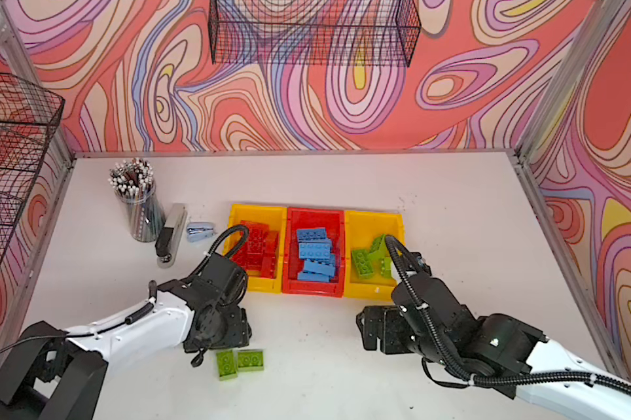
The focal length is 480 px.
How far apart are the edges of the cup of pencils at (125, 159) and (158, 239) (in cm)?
19.1
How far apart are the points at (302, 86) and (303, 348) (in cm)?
60.5
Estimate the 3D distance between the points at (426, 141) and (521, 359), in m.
0.83
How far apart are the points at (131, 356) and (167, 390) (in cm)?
35.5
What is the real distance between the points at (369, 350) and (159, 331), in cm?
31.6
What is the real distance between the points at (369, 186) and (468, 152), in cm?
29.8
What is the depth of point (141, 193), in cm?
95.3
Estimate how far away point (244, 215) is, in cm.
104.4
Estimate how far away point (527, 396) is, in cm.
52.7
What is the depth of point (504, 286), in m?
1.00
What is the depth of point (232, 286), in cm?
75.5
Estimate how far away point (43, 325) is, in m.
0.48
